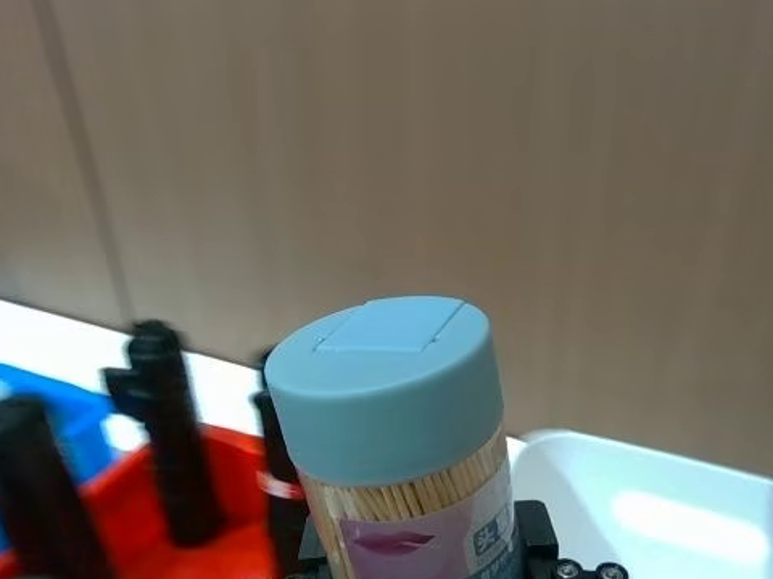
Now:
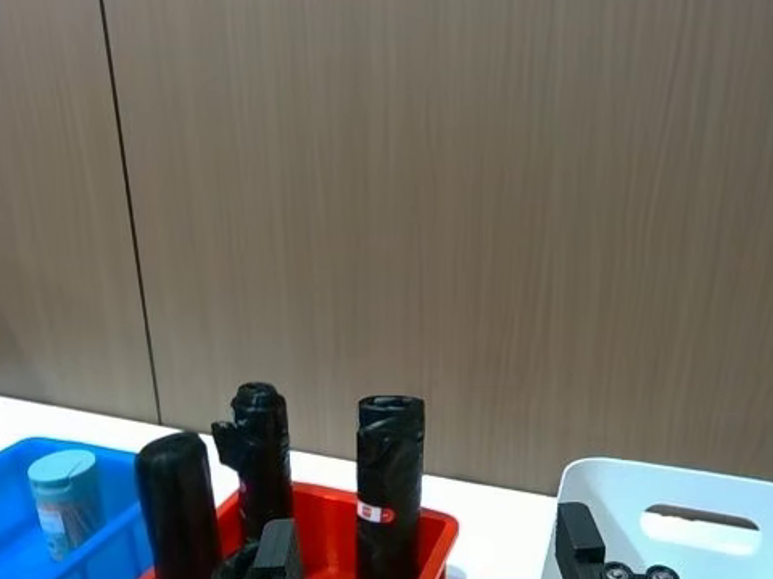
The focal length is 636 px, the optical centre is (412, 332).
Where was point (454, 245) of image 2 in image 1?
[423, 142]
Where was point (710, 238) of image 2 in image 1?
[753, 141]
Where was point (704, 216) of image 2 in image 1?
[747, 109]
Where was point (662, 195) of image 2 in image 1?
[690, 78]
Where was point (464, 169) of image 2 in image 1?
[431, 42]
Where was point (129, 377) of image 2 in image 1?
[96, 282]
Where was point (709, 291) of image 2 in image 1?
[744, 214]
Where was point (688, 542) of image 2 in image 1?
[668, 538]
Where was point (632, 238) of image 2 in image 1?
[645, 139]
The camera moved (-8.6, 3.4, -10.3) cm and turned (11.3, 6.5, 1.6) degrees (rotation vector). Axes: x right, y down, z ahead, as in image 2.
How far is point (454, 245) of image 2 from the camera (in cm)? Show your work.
In image 1: (423, 142)
Lens distortion: small
With the camera's turn undone = (423, 142) rotated by (-11.3, -6.5, -1.6) degrees = (348, 273)
Parallax in x = 348 − 454 = -106 px
Pixels from centre = 348 − 412 = -64 px
Depth = (focal length × move right − pixels from centre × move ahead) / parallax = (636 × (-8.6) − (-64) × (-10.3)) / (-106) = (-5469.6 − 659.2) / (-106) = -6128.8 / (-106) = 57.8 cm
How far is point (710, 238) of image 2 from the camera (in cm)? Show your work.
In image 1: (753, 141)
Lens distortion: small
With the camera's turn undone = (753, 141) rotated by (-11.3, -6.5, -1.6) degrees = (651, 270)
Parallax in x = 651 − 710 = -59 px
Pixels from centre = 651 − 412 = 239 px
Depth = (focal length × move right − pixels from centre × move ahead) / parallax = (636 × (-8.6) − 239 × (-10.3)) / (-59) = (-5469.6 − (-2461.7)) / (-59) = -3007.9 / (-59) = 51.0 cm
